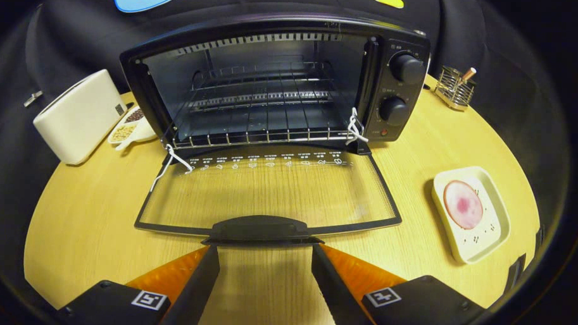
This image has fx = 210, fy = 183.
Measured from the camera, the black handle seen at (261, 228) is 188 millimeters away.
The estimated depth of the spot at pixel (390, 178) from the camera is 257 millimeters.
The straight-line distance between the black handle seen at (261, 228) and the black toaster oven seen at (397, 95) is 232 millimeters.
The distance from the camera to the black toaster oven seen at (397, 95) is 217 millimeters.
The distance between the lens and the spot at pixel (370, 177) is 260 millimeters.
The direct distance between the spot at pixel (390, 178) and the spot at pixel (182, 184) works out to 282 millimeters.
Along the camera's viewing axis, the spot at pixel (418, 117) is 360 millimeters out.
